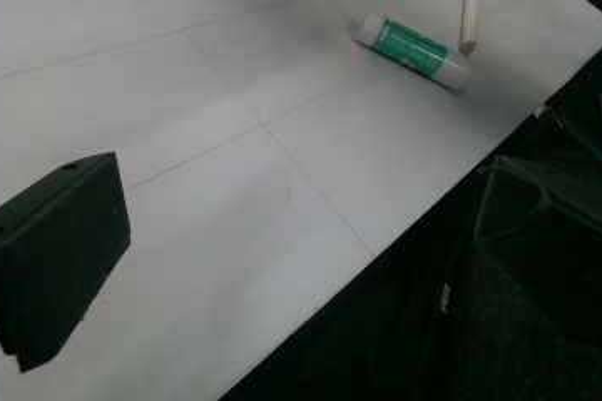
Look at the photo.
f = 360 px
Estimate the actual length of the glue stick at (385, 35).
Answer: The object referred to as the glue stick at (385, 35) is roughly 9.5 cm long.
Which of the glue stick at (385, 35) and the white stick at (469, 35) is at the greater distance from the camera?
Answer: In this photo, of the glue stick at (385, 35) and the white stick at (469, 35), the more distant one is the white stick.
